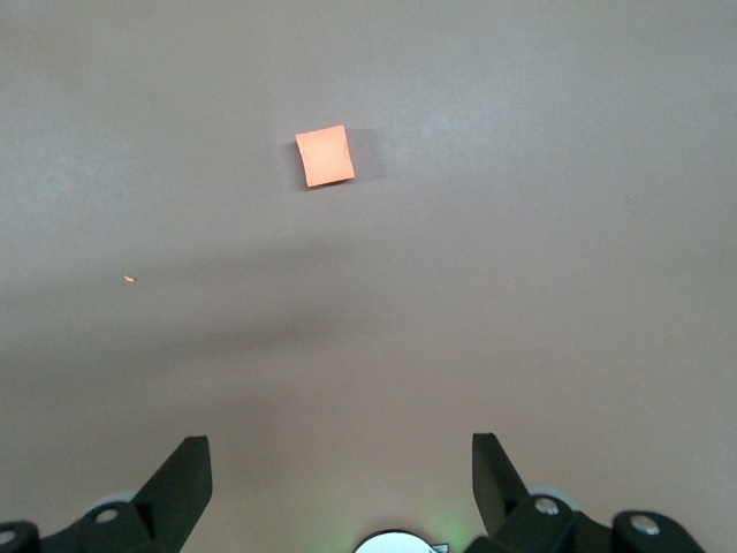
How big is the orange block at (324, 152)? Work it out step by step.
Real span ≈ 6.5 cm
Edges: (319, 130), (331, 182)
Span in pixels = √((331 − 319)² + (182 − 130)²) = 53 px
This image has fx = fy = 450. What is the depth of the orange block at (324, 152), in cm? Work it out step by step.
Depth = focal length × real span ÷ span in pixels = 450 × 6.5 ÷ 53 = 55.2 cm
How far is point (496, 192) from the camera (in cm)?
60.8
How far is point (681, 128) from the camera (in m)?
0.593
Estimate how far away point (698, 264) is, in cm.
63.3
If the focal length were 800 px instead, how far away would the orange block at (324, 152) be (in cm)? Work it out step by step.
Depth = focal length × real span ÷ span in pixels = 800 × 6.5 ÷ 53 = 98.1 cm
